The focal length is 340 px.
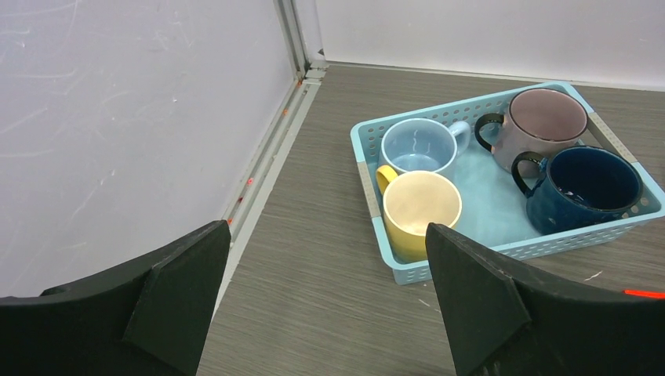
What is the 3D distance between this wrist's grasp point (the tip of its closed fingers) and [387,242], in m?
0.217

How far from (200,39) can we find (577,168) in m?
0.494

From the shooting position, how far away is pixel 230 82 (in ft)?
1.691

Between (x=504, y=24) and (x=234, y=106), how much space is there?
447mm

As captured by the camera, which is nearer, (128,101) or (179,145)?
(128,101)

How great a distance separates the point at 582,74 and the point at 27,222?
0.759 metres

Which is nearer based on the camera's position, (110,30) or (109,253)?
(110,30)

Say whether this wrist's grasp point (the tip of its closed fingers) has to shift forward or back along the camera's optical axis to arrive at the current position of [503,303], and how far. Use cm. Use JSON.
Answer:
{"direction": "back", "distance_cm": 6.6}

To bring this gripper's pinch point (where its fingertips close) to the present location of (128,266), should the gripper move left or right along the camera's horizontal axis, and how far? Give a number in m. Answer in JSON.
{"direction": "left", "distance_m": 0.055}

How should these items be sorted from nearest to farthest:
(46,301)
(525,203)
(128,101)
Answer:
(46,301), (128,101), (525,203)

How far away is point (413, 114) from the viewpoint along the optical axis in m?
0.449

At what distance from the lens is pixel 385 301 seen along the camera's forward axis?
0.405 meters

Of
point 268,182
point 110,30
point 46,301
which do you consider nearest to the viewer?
point 46,301

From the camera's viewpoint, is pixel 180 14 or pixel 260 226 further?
pixel 260 226

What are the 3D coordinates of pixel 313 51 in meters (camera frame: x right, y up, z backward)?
(-0.039, 0.278, -0.683)

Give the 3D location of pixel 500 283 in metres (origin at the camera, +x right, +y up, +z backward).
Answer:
(0.042, -0.024, -0.085)

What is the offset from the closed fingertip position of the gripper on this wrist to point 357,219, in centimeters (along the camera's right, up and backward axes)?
(3.8, -2.4, -32.0)

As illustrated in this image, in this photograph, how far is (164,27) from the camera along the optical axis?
383mm

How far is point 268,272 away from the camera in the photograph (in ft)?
1.459

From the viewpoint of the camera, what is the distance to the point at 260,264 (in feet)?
1.485

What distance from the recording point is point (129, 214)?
0.385 meters

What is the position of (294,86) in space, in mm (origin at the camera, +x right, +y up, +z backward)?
(-78, 209, -691)

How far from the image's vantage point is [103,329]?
0.068m

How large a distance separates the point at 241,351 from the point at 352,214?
0.724ft

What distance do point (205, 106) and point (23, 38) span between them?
221mm

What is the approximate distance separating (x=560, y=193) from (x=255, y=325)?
1.228 feet

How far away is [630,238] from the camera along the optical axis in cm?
40.4
